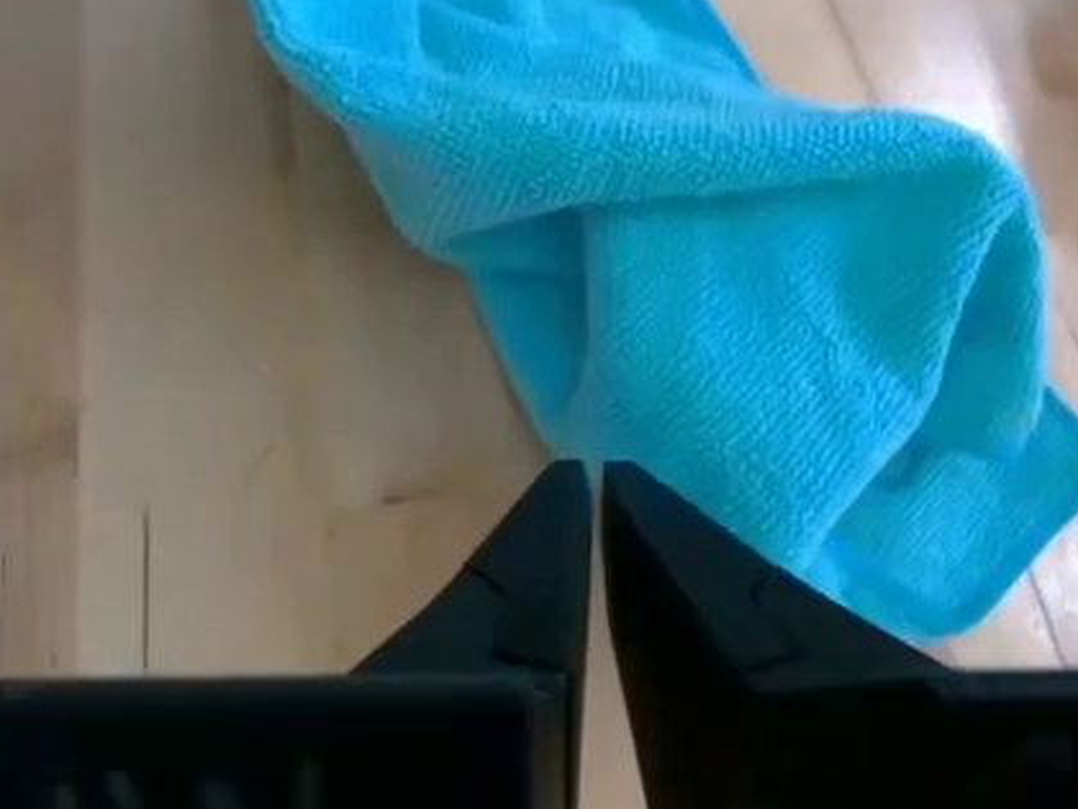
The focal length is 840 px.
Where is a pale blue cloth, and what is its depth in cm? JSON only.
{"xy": [748, 255], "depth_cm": 16.1}
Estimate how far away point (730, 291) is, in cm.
15.8
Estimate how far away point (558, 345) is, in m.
0.18
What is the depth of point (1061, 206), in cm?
28.4
